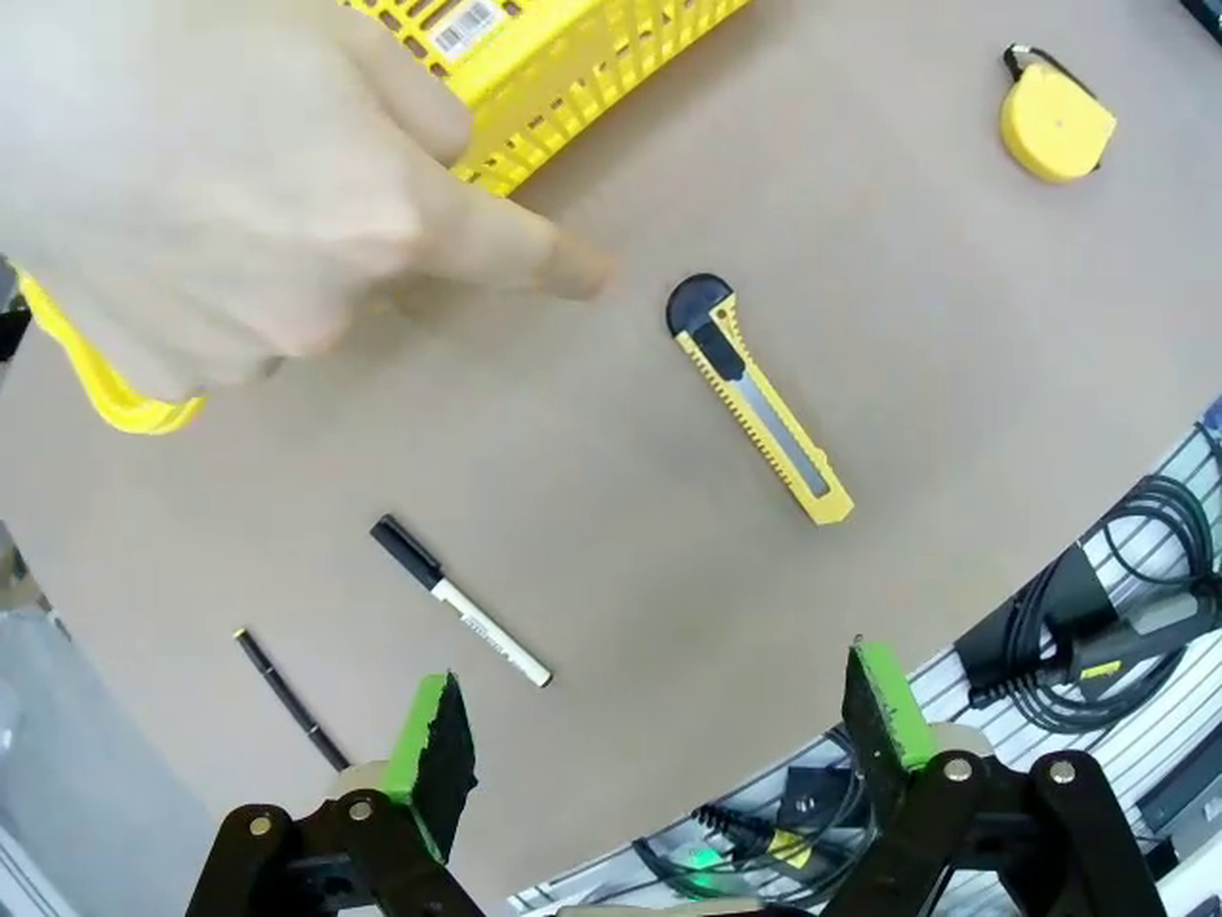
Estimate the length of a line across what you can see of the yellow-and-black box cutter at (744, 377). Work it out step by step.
True size ~ 15.1 cm
Endpoints: (681, 282), (840, 520)
Size in pixels = sqrt((840 - 681)**2 + (520 - 282)**2) = 286 px
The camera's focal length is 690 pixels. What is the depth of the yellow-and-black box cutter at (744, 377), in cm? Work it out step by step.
Depth = focal length * true size / size in pixels = 690 * 15.1 / 286 = 36.4 cm
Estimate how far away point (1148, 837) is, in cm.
53.3
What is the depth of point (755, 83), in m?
0.317
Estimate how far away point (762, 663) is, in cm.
38.9
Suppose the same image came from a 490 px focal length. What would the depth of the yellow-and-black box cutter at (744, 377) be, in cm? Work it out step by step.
Depth = focal length * true size / size in pixels = 490 * 15.1 / 286 = 25.9 cm
